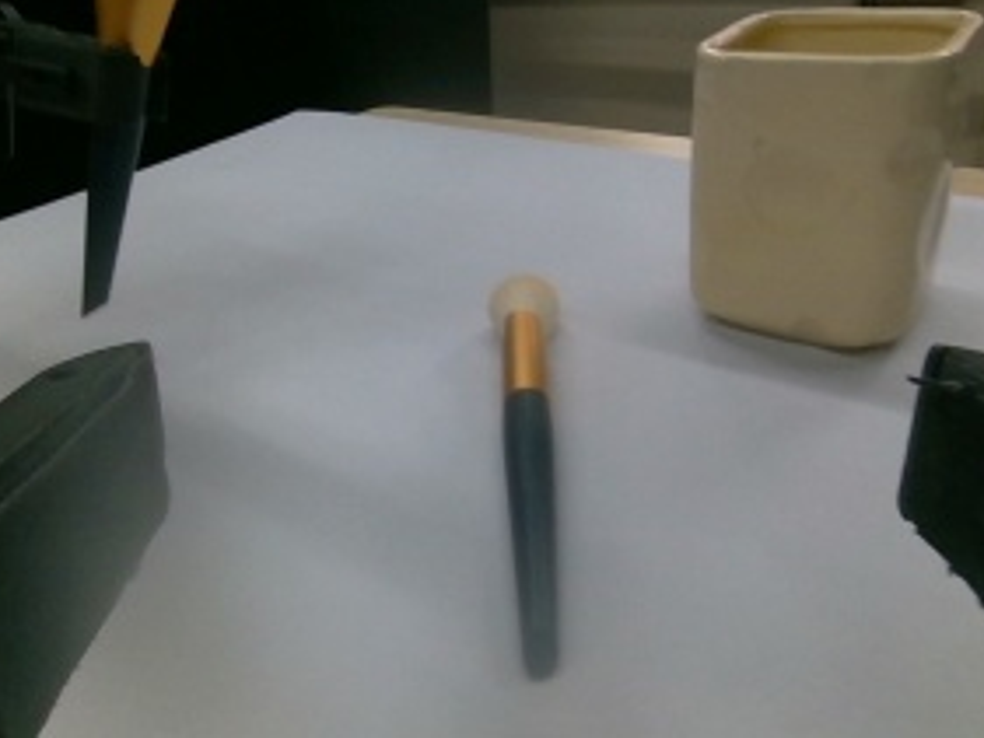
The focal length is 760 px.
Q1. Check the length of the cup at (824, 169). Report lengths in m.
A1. Approximately 0.132 m

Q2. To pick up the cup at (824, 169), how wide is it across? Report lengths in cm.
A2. Approximately 8.4 cm

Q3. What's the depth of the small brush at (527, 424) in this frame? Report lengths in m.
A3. Approximately 0.245 m

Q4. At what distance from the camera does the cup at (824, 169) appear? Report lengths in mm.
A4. Approximately 250 mm

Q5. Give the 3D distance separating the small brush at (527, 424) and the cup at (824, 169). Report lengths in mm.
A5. Approximately 129 mm

